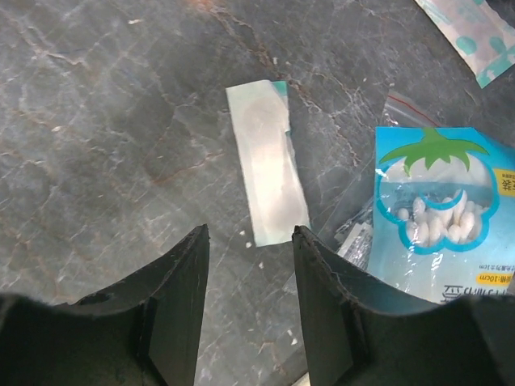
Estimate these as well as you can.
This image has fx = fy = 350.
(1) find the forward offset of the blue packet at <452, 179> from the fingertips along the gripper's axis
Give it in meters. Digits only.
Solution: 0.030
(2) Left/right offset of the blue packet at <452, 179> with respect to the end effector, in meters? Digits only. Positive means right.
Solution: +0.097
